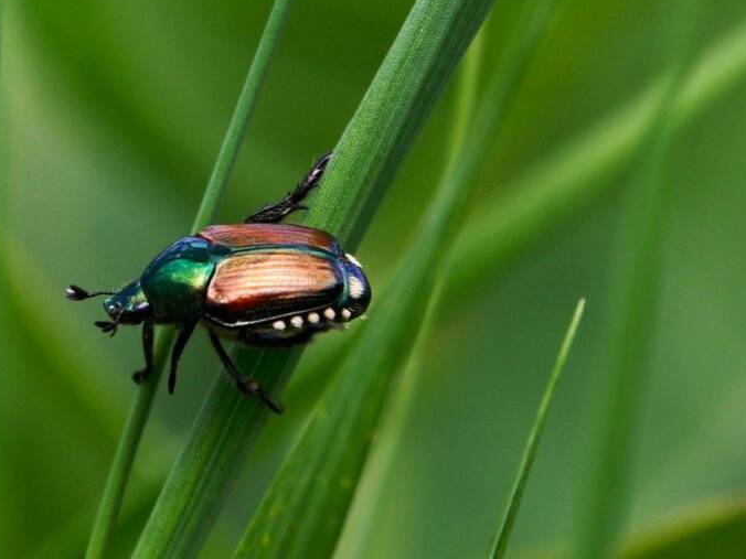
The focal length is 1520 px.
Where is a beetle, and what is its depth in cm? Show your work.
Pixel: (243, 287)
Endpoints: (95, 324), (355, 260)
Size in pixels = sqrt((355 - 95)^2 + (324 - 260)^2) = 268 px
Physical size: about 1.1 cm
Distance from the camera = focal length * physical size / size in pixels = 1520 * 1.1 / 268 = 6.2 cm
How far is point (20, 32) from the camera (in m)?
0.073
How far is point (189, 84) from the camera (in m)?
0.076
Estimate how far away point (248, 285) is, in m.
0.062
